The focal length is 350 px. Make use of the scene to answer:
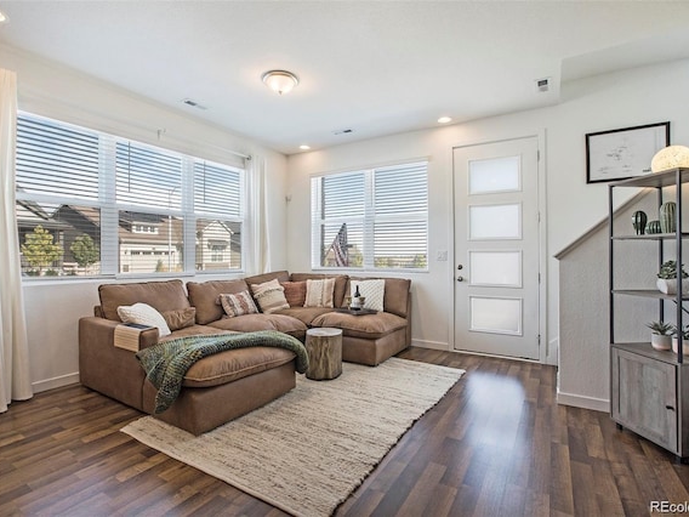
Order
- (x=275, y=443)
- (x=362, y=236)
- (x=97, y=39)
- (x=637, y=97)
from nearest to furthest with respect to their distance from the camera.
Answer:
(x=275, y=443), (x=97, y=39), (x=637, y=97), (x=362, y=236)

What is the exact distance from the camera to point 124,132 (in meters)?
3.51

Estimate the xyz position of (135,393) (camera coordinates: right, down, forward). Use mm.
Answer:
(-1525, 985, 2552)

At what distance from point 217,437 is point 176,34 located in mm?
2763

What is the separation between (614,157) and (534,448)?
2947 mm

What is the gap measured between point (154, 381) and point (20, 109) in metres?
2.52

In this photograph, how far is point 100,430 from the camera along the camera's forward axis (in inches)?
90.2

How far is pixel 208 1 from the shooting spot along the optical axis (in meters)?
2.19

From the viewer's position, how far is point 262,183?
197 inches

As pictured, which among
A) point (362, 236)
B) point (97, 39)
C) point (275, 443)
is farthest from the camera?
point (362, 236)

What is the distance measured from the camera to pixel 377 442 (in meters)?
2.15

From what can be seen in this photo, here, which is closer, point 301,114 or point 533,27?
point 533,27

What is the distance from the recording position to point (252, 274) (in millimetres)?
4932

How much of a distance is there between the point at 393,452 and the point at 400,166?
357 centimetres

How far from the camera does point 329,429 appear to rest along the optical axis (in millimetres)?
2300

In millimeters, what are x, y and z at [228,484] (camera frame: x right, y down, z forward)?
(-577, 1126, 1749)

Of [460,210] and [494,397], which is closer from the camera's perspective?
[494,397]

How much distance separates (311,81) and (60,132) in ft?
7.48

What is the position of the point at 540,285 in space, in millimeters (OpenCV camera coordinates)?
(2120, 296, 3846)

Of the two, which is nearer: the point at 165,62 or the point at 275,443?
the point at 275,443

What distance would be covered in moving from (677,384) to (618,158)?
7.78 feet

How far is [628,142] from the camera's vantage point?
341 cm

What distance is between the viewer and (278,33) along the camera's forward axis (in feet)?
8.17
